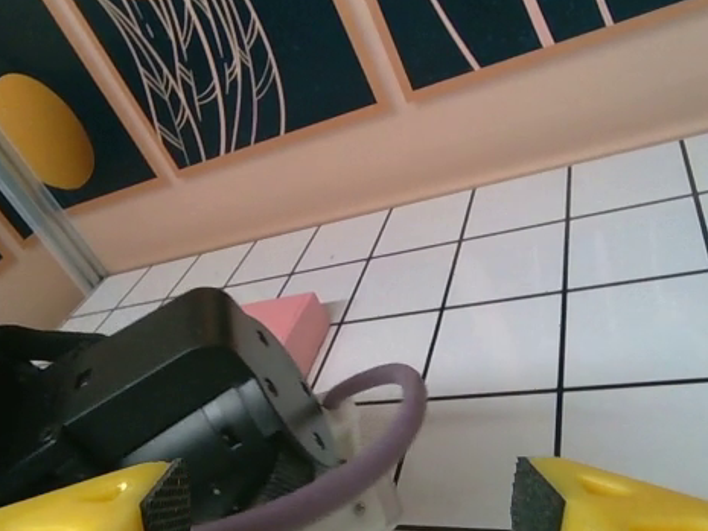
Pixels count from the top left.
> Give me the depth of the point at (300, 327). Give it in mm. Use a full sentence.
The estimated depth of the point at (300, 327) from the camera is 514 mm.
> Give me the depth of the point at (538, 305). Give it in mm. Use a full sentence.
The estimated depth of the point at (538, 305) from the camera is 463 mm.
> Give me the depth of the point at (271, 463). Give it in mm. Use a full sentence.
The estimated depth of the point at (271, 463) from the camera is 166 mm.
